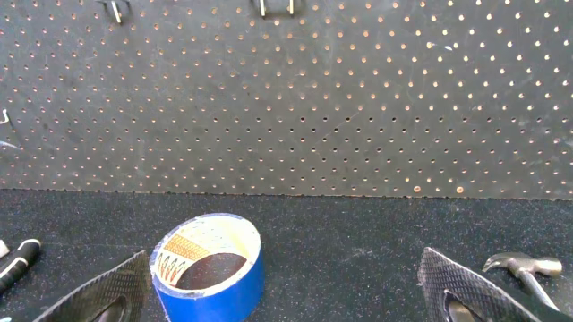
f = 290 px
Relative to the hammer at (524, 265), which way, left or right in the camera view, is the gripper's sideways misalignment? Left.
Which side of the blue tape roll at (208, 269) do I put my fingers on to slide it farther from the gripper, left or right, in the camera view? Right.
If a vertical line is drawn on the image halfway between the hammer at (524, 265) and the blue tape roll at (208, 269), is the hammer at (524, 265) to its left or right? Right.
